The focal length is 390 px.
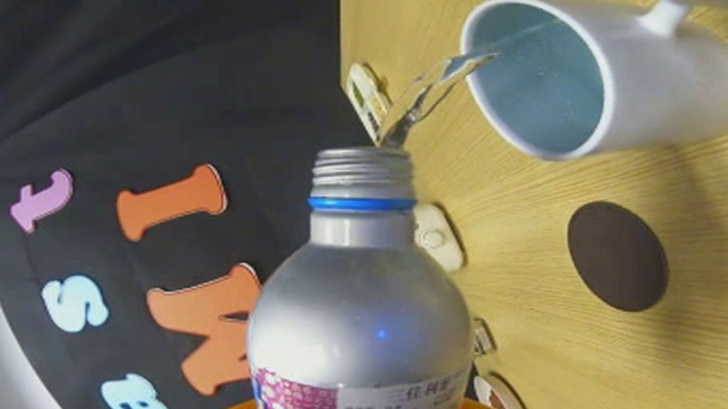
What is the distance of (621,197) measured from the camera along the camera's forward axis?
0.574 ft

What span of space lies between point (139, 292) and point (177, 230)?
192 millimetres

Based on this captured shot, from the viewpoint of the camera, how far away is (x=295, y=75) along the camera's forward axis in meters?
0.838

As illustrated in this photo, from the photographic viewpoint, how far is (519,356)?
385mm

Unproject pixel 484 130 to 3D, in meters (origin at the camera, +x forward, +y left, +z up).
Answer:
(0.298, -0.095, 0.069)

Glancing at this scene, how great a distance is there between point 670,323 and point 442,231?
1.023 feet

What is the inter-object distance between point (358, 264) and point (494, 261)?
31.8cm

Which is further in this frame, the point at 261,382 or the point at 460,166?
the point at 460,166

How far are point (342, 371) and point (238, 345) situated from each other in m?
0.810

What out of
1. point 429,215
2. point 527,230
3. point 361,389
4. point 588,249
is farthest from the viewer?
point 429,215

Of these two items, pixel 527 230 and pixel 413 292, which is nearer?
pixel 413 292

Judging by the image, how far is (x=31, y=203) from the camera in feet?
2.457

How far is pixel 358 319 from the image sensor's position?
81 millimetres

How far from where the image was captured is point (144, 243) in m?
0.775

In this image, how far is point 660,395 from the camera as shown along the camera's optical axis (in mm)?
157

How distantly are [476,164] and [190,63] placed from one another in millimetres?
780

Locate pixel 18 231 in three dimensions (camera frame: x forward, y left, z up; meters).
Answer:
(0.737, 0.909, -0.032)

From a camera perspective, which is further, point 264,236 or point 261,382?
point 264,236

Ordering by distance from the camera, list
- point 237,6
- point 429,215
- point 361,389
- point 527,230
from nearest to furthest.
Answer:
point 361,389, point 527,230, point 429,215, point 237,6

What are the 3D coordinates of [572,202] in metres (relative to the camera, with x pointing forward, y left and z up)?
(0.221, -0.129, 0.006)

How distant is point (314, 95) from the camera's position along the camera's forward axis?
84.0 cm

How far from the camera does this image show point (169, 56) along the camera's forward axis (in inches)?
31.94

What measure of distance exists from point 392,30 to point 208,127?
22.75 inches
